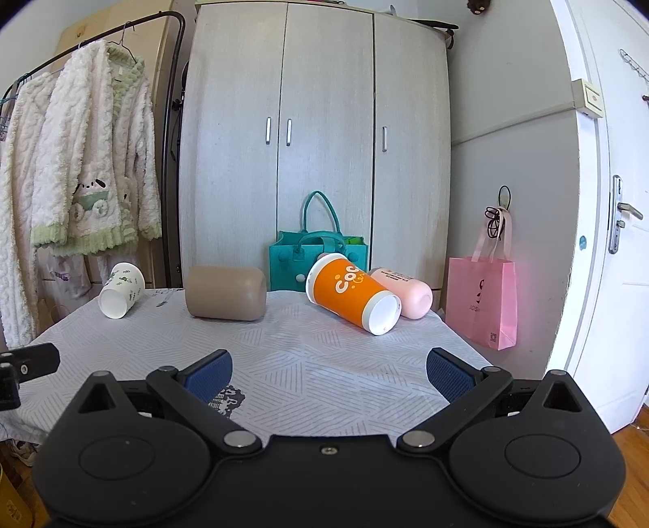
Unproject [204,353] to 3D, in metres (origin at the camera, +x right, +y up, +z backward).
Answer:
(-0.139, -0.080, -0.317)

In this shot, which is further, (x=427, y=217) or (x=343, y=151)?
(x=427, y=217)

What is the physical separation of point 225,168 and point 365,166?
19.96 inches

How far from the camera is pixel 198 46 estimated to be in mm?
779

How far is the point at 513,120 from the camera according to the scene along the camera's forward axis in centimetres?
73.9

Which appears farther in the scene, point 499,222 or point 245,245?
point 245,245

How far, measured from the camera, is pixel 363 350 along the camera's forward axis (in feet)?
1.156

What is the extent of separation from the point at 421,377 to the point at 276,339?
0.586ft

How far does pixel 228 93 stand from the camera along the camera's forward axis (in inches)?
34.42

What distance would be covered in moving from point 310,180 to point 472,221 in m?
0.635

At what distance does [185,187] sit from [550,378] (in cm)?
109.5

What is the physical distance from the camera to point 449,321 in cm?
104.6

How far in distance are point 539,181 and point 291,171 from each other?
0.815 meters

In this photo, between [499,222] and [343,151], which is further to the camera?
[343,151]

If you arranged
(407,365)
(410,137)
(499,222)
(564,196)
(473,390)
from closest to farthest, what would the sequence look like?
(473,390)
(407,365)
(564,196)
(499,222)
(410,137)

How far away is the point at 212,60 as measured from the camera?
0.815 meters

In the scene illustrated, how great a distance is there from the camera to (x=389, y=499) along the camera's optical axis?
0.041 m

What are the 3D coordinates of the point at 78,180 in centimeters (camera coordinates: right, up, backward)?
(-64.2, 26.5, -54.7)

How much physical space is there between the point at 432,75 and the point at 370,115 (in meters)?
0.384

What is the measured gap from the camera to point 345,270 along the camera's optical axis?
0.435 m

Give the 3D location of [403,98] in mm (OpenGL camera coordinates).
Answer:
(305, 736, -1011)

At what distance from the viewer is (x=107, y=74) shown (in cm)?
52.2

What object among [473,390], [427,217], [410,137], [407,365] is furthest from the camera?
[427,217]
